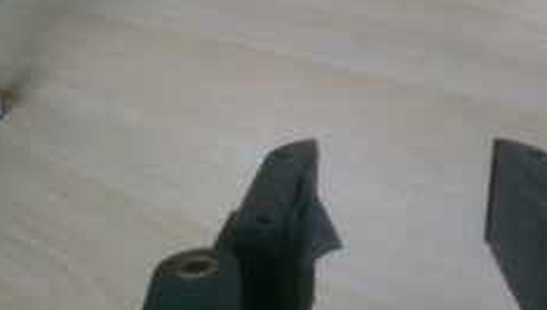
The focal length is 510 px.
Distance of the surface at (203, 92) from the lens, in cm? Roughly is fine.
23cm
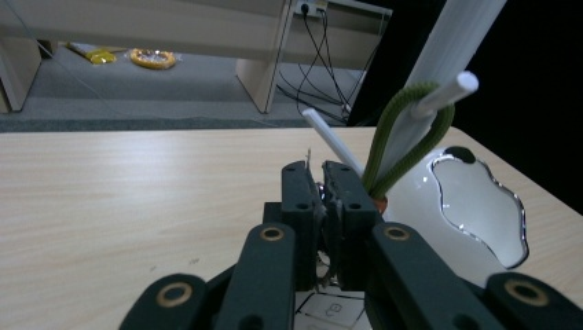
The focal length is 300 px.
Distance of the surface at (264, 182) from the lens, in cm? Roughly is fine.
36cm
